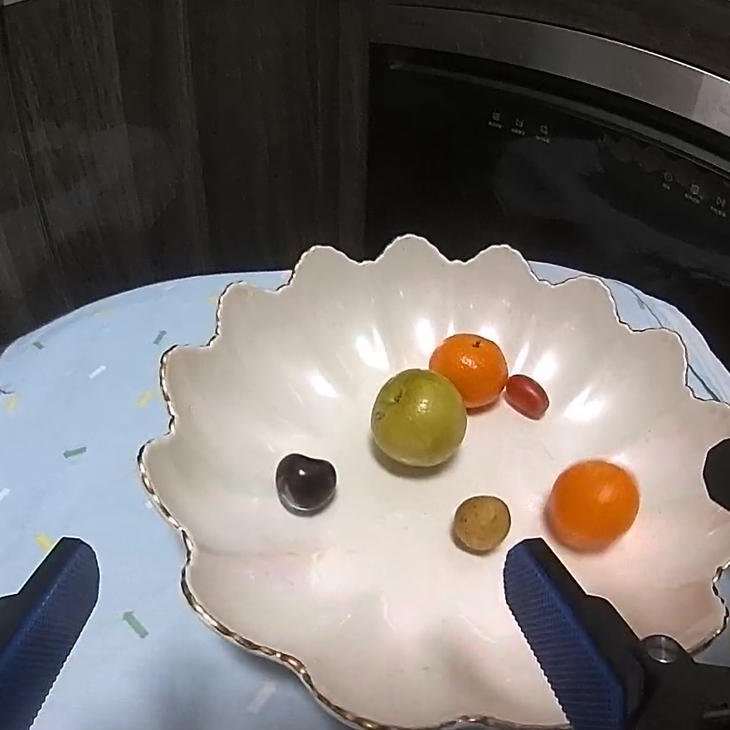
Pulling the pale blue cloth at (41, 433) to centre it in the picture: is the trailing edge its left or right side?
left
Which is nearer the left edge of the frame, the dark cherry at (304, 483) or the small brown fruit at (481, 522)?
the dark cherry
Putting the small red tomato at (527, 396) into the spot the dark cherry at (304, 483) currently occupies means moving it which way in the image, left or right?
left
